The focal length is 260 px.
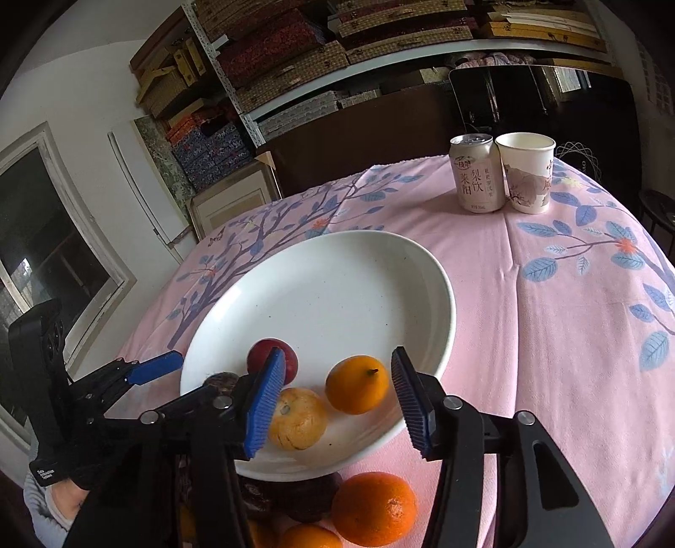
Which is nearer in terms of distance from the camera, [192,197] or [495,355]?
[495,355]

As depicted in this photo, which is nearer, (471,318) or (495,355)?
(495,355)

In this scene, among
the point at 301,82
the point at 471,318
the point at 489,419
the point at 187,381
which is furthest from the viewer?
the point at 301,82

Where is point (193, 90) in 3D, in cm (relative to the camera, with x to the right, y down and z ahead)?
(-82.8, -112.2, 98.0)

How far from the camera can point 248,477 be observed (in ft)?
0.391

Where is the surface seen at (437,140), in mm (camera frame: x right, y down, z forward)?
(395, -595, 875)

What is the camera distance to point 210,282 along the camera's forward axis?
429mm

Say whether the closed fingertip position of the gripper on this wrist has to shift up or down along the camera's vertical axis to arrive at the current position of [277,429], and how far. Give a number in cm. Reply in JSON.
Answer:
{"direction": "down", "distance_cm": 4.8}

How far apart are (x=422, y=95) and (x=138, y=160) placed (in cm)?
148.8

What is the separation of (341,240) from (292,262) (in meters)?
0.065

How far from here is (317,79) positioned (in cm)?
82.7

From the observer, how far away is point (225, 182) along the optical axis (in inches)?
46.81

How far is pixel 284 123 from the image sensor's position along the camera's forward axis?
1.027 metres

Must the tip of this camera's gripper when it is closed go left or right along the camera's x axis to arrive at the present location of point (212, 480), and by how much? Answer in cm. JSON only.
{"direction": "left", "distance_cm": 3.1}

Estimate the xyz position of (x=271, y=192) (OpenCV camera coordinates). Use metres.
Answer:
(-0.326, -0.451, 1.153)

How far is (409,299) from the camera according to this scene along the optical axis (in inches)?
8.34

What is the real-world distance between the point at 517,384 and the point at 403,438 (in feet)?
0.268

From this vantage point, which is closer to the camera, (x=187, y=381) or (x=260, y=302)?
(x=187, y=381)

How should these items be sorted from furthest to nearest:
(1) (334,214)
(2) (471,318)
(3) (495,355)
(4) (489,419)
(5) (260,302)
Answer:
(1) (334,214), (5) (260,302), (2) (471,318), (3) (495,355), (4) (489,419)

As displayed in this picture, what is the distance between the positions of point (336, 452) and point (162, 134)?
1829mm

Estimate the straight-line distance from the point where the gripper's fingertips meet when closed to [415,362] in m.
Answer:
0.062

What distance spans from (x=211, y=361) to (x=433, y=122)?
107.2 centimetres

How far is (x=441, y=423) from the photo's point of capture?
66 millimetres

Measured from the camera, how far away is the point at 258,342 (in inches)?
7.55

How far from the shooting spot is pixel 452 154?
256mm

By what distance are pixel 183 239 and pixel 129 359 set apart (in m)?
1.245

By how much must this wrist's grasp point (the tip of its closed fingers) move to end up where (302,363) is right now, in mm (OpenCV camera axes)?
(-33, 29, 86)
